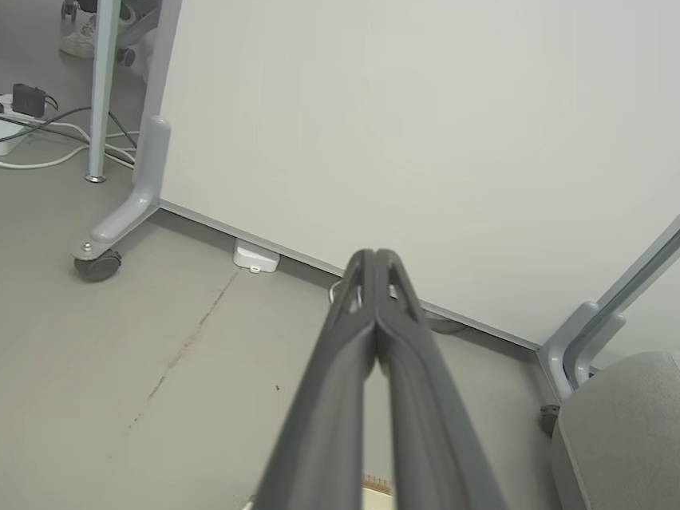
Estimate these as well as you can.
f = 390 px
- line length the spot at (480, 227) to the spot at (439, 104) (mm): 253
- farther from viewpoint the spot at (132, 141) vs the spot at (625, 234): spot at (132, 141)
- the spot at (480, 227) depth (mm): 740
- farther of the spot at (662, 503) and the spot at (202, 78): spot at (202, 78)
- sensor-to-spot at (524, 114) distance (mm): 614
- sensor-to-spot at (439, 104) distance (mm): 629
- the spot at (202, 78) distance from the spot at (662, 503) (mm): 903
